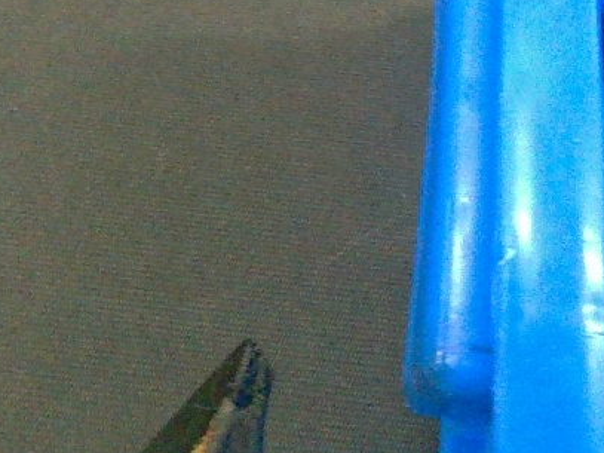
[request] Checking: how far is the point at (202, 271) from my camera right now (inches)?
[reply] Seen from the camera, the point at (202, 271) lies at a depth of 10 inches.
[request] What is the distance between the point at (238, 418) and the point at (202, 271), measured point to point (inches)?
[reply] distance from the point at (238, 418) to the point at (202, 271) is roughly 7 inches
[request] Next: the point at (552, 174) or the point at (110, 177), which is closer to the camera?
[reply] In this photo, of the point at (552, 174) and the point at (110, 177), the one closer to the camera is the point at (552, 174).
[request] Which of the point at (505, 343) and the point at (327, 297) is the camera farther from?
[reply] From the camera's viewpoint, the farther of the point at (505, 343) and the point at (327, 297) is the point at (327, 297).
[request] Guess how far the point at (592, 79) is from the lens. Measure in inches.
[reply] From where the picture was taken, the point at (592, 79) is about 3 inches away.
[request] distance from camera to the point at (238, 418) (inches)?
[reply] The camera is separated from the point at (238, 418) by 3 inches.
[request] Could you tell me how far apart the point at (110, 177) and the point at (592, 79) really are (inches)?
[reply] The distance of the point at (110, 177) from the point at (592, 79) is about 9 inches.
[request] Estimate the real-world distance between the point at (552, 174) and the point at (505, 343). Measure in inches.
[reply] A string stretched from the point at (552, 174) to the point at (505, 343) would measure 1 inch.
